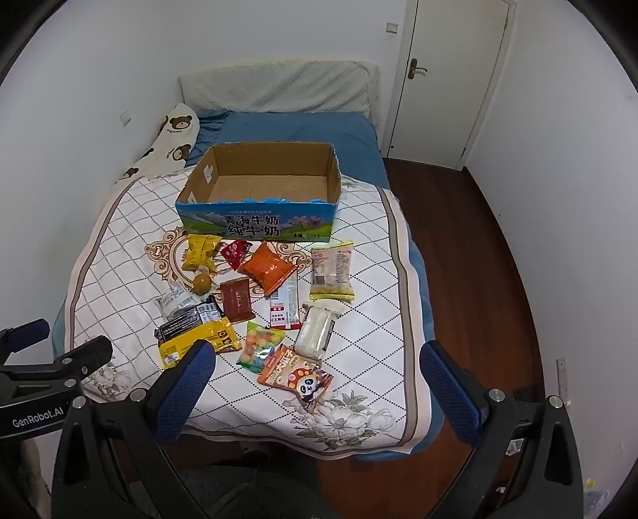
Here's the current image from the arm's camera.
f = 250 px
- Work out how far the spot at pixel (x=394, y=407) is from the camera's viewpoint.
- around 341mm
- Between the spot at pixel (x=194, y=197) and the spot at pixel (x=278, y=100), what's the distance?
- around 1456mm
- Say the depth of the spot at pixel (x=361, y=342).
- around 399mm
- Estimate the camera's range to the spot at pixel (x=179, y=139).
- around 1205mm
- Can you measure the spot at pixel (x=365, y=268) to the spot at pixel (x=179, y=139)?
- around 1431mm
